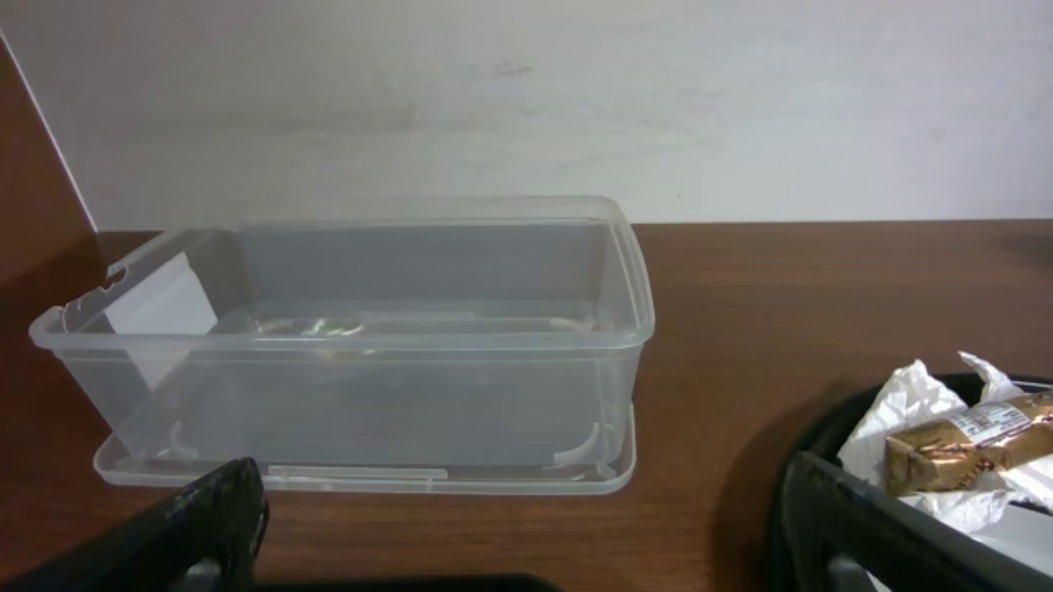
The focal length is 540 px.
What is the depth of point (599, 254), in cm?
41.4
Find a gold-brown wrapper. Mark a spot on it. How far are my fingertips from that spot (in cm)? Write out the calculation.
Where the fingertips would meet: pixel (523, 486), depth ≈ 9.5 cm
Gold-brown wrapper: pixel (938, 457), depth ≈ 26.6 cm
Forward = object depth - fingertip depth = 26.6 - 9.5 = 17.1 cm
Right of the fingertips ≈ 20.7 cm
Down from the fingertips ≈ 4.7 cm
Total distance = √(forward² + right² + down²) = √(17.1² + 20.7² + 4.7²) = 27.3 cm
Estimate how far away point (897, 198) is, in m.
0.59
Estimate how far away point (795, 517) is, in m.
0.09
